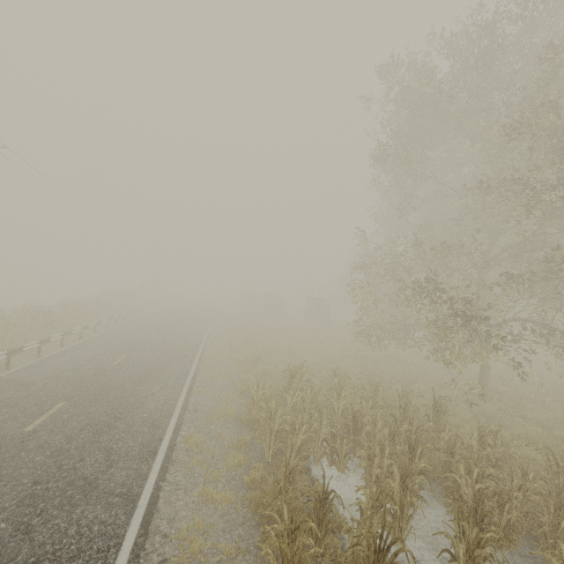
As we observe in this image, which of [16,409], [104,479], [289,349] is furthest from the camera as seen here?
[289,349]

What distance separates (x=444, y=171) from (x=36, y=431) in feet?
73.8

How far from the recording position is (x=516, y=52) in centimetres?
1112

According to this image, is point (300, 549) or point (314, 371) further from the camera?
point (314, 371)

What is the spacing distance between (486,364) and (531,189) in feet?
29.3

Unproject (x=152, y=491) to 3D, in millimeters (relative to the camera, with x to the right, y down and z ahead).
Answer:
(-2765, 4482, 6039)

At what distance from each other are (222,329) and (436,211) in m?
20.0

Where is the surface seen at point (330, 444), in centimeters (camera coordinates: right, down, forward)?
(135, 457, 793)

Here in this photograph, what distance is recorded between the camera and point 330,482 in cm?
747

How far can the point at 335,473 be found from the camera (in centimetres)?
783

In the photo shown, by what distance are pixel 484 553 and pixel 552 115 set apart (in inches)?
501

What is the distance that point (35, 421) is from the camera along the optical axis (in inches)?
315

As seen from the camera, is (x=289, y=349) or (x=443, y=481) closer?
(x=443, y=481)

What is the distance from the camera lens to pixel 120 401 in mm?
9742

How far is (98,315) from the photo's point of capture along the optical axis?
25.5 m

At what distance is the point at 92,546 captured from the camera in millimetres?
4672

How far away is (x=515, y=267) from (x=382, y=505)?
13.1 metres

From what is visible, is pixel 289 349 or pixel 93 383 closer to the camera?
pixel 93 383

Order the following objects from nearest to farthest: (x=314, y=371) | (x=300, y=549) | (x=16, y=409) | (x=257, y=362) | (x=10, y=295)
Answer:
(x=300, y=549) < (x=16, y=409) < (x=314, y=371) < (x=257, y=362) < (x=10, y=295)

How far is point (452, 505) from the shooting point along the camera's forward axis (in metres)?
6.36

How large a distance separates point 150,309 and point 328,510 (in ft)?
114
